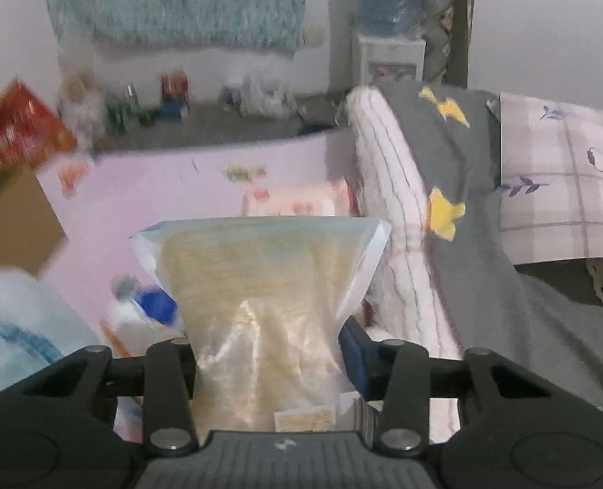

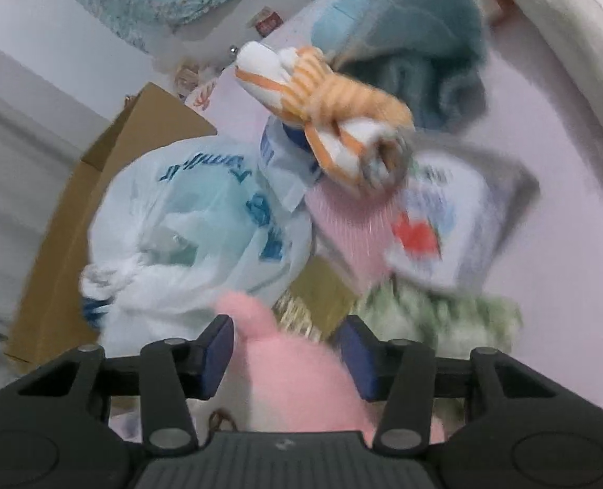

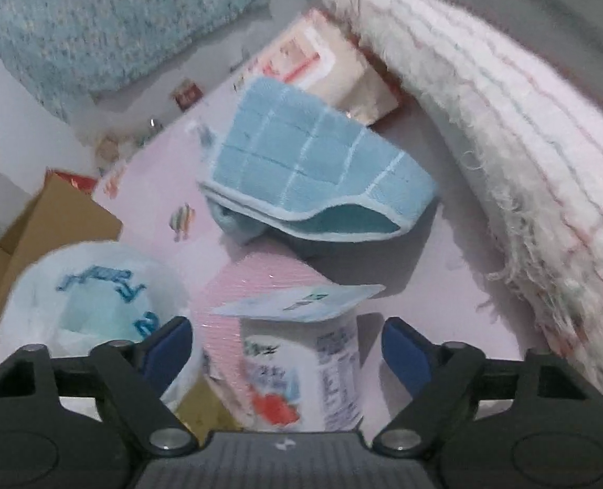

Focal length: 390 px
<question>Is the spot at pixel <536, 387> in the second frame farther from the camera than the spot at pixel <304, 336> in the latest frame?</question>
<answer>no</answer>
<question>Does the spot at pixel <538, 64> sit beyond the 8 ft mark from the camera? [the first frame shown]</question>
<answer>no</answer>
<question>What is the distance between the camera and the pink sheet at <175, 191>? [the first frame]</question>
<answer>2 ft</answer>
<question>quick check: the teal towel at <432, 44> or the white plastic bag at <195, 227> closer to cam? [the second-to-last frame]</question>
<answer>the teal towel</answer>
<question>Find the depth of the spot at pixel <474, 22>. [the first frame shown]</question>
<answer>5 ft</answer>
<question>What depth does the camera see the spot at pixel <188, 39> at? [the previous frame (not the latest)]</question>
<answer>6 ft</answer>
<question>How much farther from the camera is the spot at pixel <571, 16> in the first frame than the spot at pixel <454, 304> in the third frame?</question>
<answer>4 ft</answer>
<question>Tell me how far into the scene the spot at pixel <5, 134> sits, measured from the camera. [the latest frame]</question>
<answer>5 ft</answer>
